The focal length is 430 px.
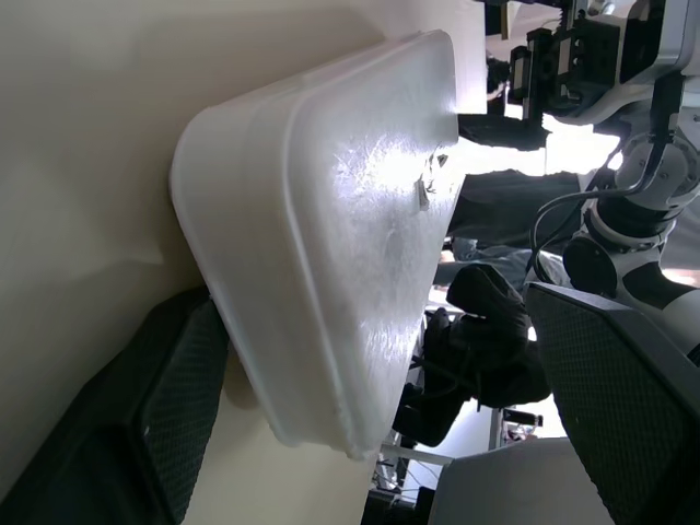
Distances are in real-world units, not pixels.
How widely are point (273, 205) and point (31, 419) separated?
5.2cm

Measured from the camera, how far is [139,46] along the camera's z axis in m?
0.08

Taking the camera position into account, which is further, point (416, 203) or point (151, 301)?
point (416, 203)

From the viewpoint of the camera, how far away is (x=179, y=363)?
6.7cm

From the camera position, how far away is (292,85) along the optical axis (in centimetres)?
7.9

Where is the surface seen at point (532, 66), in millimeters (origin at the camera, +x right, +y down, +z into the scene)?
(115, -126, 270)

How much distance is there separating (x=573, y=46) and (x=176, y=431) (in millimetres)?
279

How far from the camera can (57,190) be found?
0.07 metres

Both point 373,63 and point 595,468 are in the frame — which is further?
point 373,63

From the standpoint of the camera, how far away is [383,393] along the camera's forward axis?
9.8 centimetres

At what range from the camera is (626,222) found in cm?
36.5

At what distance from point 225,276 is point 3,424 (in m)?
0.04

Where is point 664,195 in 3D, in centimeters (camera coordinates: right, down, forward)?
(23.8, -5.3, 32.4)

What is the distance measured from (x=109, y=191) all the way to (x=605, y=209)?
0.40 meters

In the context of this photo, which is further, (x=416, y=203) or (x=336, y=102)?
(x=416, y=203)

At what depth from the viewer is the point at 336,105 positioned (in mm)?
77

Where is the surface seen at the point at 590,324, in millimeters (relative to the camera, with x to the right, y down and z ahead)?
(42, 11, 76)

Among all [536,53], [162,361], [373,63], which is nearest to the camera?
[162,361]

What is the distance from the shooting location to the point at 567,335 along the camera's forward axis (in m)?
0.08

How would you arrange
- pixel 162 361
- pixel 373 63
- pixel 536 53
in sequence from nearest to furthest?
pixel 162 361 → pixel 373 63 → pixel 536 53

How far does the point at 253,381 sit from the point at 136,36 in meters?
0.07

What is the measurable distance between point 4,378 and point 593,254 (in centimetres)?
44.0

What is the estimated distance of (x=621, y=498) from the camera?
0.220ft
